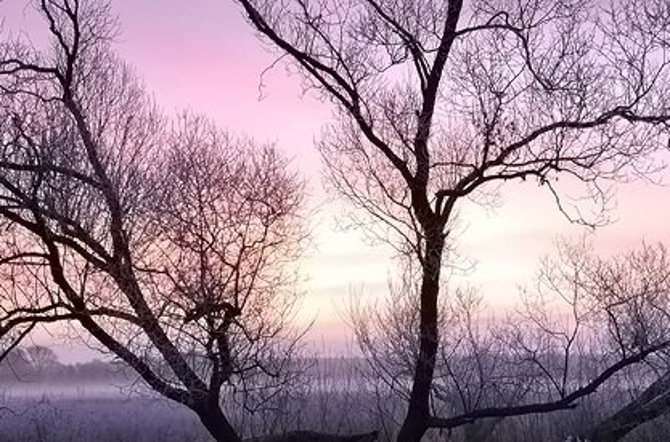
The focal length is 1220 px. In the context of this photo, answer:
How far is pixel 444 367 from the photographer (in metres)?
16.5

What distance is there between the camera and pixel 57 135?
15.9m

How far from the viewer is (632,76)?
1530cm

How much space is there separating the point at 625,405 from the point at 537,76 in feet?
14.7

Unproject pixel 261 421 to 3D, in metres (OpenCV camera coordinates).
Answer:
(-1.00, 2.77, 17.26)

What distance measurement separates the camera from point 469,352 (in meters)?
16.6

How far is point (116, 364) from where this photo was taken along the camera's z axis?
629 inches

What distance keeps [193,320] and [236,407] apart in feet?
6.11

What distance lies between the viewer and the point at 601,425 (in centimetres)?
1550

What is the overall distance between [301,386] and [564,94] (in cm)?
537

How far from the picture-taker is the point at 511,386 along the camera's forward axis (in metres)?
16.5

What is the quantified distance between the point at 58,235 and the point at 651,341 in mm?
7668

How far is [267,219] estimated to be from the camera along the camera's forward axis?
15977 mm

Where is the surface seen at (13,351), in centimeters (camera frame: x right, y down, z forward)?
(-401, 161, 1582)

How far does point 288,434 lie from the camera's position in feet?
53.2

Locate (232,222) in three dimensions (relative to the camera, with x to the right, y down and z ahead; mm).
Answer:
(-1309, 11, 15846)

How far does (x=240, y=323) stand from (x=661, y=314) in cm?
546

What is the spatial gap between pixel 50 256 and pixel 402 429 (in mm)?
4938
